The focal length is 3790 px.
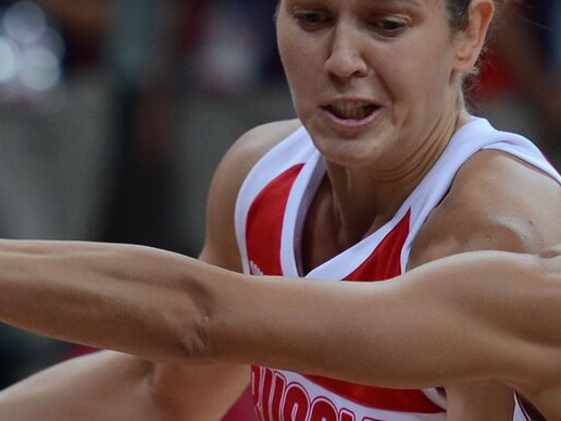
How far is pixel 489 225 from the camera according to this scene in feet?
18.8

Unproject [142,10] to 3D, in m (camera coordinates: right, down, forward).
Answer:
(-0.61, -0.88, 16.80)

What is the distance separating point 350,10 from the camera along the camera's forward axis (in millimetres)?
5838

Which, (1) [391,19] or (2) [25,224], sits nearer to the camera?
(1) [391,19]

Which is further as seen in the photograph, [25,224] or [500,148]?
[25,224]

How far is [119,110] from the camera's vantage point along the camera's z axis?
602 inches

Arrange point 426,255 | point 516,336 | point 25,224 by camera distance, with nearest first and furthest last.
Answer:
point 516,336, point 426,255, point 25,224

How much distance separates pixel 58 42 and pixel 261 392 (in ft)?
31.6

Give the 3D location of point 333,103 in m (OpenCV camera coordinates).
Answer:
(0.08, -0.17, 5.92)

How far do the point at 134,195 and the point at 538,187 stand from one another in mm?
9276

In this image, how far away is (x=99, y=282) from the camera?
498 cm

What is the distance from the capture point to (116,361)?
7.05m

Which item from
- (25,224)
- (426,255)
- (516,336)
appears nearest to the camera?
(516,336)

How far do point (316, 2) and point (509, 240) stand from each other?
1.70 feet

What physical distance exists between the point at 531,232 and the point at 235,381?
4.68 feet

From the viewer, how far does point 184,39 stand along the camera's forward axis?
15.9 metres

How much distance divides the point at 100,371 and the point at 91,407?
9 cm

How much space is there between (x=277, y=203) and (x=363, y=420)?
72 centimetres

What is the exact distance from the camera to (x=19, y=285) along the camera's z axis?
194 inches

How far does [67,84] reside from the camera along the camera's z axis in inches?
615

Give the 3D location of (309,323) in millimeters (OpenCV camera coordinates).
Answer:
(38, 147, 4939)

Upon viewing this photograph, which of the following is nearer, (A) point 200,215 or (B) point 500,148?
(B) point 500,148

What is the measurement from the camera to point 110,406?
700cm
